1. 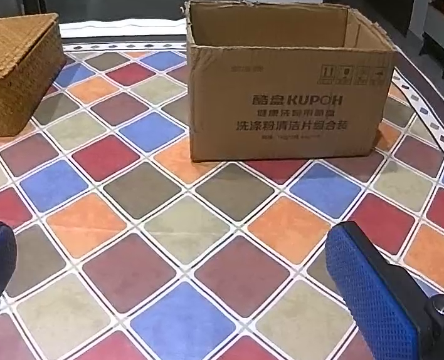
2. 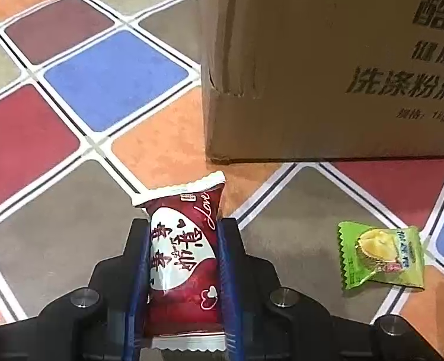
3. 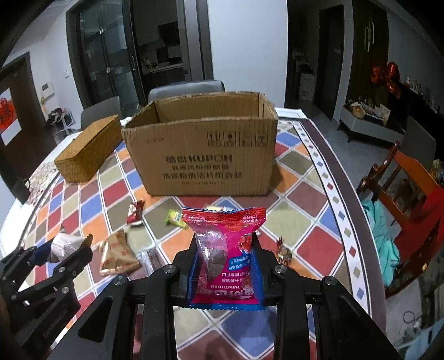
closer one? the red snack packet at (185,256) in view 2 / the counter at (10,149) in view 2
the red snack packet

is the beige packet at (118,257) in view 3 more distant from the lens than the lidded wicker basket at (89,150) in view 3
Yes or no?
no

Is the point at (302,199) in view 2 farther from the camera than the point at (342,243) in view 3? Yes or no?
no

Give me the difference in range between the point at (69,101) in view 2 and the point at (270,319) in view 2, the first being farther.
10.8 cm

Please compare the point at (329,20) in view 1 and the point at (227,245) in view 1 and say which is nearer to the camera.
the point at (227,245) in view 1

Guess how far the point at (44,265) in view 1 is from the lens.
34.1 cm

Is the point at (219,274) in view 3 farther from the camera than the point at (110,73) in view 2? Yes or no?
no

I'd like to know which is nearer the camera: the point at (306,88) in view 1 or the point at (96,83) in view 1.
the point at (306,88) in view 1

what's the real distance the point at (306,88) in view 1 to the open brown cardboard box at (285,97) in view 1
2.5 cm

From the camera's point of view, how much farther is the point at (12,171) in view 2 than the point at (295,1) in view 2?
6.1 cm

